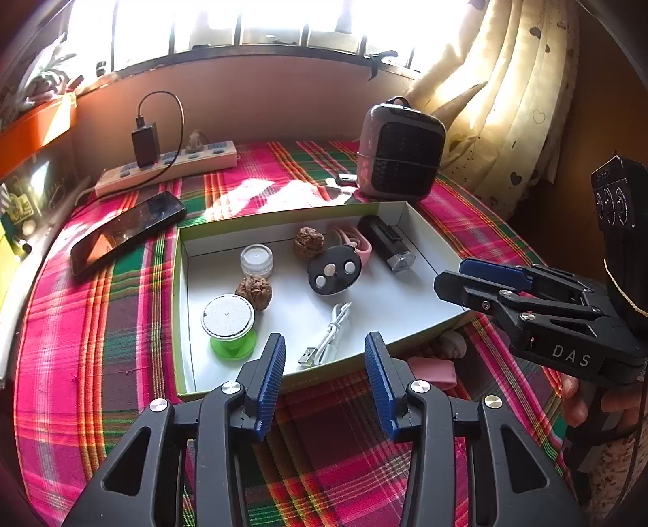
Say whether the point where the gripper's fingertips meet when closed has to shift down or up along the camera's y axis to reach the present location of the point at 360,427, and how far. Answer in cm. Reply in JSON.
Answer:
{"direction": "down", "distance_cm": 6.3}

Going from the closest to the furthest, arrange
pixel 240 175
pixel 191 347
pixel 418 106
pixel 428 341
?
1. pixel 191 347
2. pixel 428 341
3. pixel 240 175
4. pixel 418 106

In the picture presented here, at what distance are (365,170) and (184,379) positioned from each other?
0.300m

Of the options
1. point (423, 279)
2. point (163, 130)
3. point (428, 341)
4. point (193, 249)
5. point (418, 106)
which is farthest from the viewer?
point (418, 106)

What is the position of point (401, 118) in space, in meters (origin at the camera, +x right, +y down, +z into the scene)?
(0.094, -0.190, 0.250)

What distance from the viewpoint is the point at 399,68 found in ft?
1.440

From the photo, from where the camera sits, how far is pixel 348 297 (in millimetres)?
208

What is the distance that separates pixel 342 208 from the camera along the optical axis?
0.799 ft

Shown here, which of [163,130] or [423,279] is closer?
[423,279]

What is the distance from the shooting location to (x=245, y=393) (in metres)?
0.075

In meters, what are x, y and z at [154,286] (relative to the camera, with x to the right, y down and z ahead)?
(-0.152, 0.010, 0.187)

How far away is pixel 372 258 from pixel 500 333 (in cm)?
15.7

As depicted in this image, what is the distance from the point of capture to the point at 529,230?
751 mm

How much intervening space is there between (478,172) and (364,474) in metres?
0.810

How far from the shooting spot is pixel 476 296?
11.8 centimetres

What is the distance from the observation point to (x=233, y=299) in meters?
0.152

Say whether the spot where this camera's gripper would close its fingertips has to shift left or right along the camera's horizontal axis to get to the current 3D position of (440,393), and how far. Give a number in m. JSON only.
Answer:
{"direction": "right", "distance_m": 0.040}

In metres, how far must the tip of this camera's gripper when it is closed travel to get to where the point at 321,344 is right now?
0.030

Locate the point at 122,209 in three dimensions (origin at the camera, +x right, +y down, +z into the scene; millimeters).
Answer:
(-286, -94, 260)

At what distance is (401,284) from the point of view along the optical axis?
0.227 meters

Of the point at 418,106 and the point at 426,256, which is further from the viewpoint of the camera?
the point at 418,106

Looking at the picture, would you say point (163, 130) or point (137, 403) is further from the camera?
point (163, 130)

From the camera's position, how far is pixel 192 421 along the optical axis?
2.47 inches

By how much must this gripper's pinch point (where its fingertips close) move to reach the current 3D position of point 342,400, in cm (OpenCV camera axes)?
(1.3, 4.8, 1.9)

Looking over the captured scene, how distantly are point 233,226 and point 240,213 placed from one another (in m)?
0.068

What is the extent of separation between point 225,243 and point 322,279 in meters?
0.097

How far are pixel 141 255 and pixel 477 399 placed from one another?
338 mm
